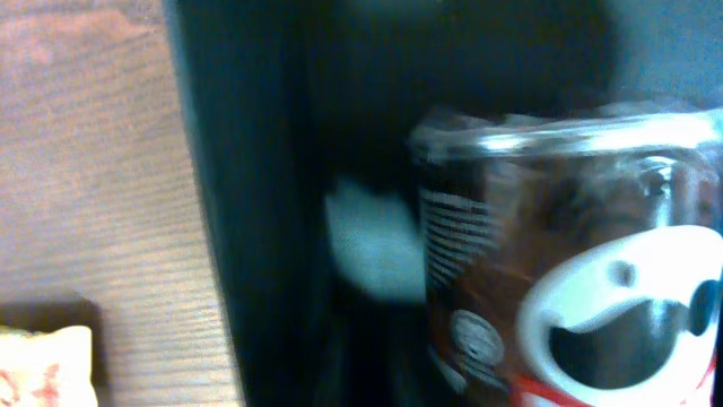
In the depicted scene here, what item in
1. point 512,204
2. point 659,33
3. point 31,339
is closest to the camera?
point 512,204

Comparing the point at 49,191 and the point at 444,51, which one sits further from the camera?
the point at 49,191

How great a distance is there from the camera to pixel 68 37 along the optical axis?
0.458ft

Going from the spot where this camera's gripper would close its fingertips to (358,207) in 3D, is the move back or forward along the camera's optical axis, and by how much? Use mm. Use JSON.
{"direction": "forward", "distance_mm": 40}

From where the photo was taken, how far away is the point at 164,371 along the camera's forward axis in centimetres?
16.5

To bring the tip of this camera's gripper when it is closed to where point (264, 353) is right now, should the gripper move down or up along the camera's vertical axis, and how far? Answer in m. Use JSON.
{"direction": "down", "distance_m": 0.029}

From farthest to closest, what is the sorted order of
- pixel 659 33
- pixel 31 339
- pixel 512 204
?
1. pixel 31 339
2. pixel 659 33
3. pixel 512 204

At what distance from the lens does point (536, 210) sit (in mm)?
60

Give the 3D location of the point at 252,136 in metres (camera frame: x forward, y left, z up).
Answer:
(0.134, 0.041, 0.025)

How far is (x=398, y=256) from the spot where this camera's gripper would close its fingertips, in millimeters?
45

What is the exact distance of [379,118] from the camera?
0.128 metres

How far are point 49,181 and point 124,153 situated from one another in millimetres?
39

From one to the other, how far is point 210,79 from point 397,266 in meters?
0.097

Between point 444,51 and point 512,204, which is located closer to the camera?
point 512,204

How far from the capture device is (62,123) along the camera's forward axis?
147 mm

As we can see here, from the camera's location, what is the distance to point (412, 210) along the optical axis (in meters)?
0.132

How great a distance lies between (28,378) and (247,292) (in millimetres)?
97

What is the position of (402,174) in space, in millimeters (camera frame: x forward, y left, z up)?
(130, -14, 11)

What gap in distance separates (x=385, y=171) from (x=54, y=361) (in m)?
0.157

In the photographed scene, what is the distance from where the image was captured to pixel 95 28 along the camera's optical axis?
13.8 cm

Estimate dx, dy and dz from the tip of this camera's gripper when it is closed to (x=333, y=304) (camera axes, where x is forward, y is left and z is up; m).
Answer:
(0.048, 0.011, -0.005)

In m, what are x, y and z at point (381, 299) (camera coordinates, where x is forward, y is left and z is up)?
(0.140, -0.006, -0.036)

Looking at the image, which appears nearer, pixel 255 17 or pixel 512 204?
pixel 512 204

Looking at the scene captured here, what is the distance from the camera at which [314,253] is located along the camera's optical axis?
0.141 meters

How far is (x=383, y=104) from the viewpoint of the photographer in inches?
5.01

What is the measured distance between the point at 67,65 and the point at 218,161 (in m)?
0.072

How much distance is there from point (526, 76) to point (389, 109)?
46 millimetres
